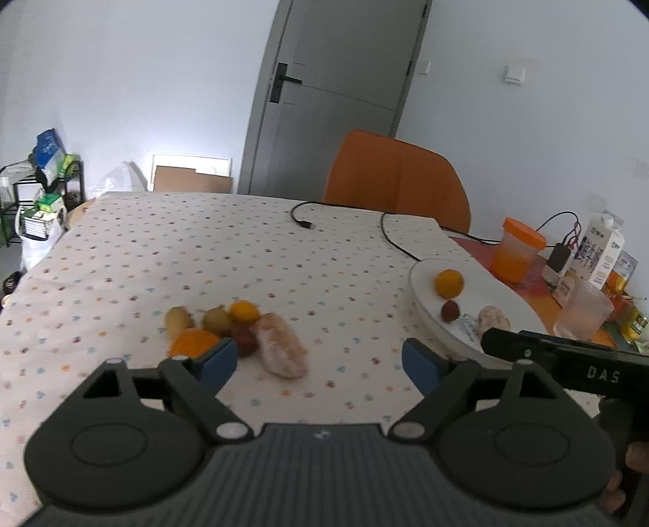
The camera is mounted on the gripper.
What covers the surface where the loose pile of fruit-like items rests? A white cloth with colourful spots
For this image, determine the depth of the spot at pixel (316,365). Answer in meters. A rough figure will do. Depth: 0.24 m.
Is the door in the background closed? Yes, the door is closed.
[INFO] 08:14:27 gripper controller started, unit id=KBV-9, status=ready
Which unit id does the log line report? KBV-9
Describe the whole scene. A black gripper with two jaws reaches over a table with a spotted cloth, where a group of fruit-like items lies near a white plate holding a few more. An orange chair stands behind the table, with a grey door and white walls beyond. Containers, a carton and cables are gathered on the right.
